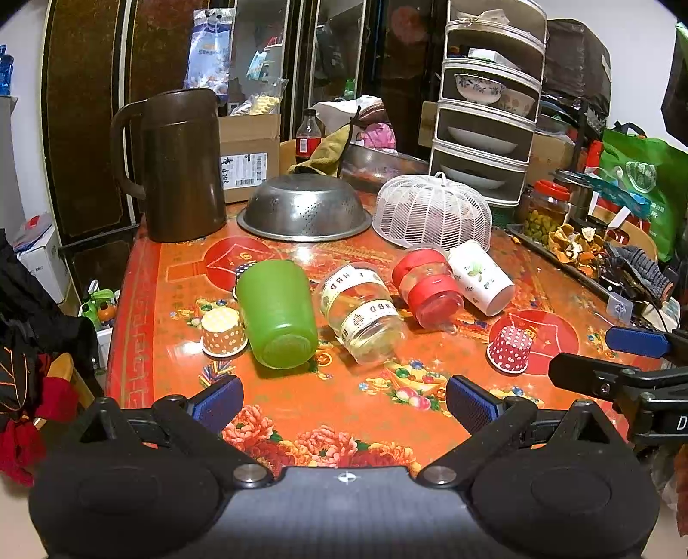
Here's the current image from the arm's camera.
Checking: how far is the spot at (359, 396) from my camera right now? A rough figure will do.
About 26 cm.
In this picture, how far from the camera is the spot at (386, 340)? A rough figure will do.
About 28 cm.
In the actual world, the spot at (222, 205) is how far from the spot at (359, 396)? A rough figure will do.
About 43 cm.
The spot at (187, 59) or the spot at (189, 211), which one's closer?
The spot at (189, 211).
